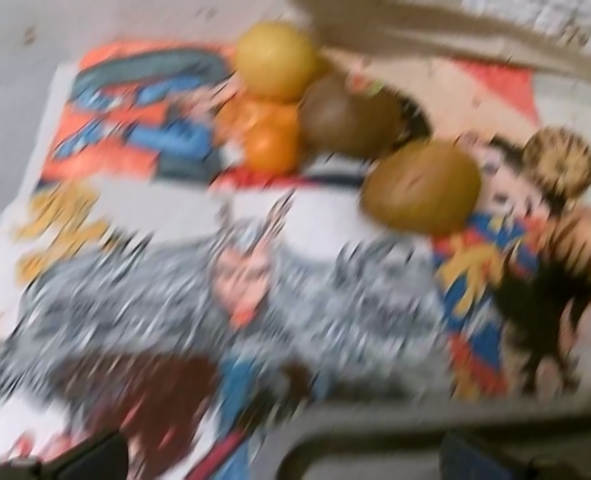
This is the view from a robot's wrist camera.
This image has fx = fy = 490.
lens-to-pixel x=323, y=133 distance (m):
0.291
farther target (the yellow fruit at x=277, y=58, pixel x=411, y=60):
pixel x=411, y=60
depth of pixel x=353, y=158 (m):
0.303
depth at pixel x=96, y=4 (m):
0.330
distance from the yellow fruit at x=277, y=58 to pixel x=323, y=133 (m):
0.067
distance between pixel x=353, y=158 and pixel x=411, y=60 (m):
0.143
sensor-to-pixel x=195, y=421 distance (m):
0.202
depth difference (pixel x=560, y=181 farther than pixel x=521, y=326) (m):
0.043
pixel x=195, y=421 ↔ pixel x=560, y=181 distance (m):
0.276
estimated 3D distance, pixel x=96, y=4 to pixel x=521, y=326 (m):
0.374
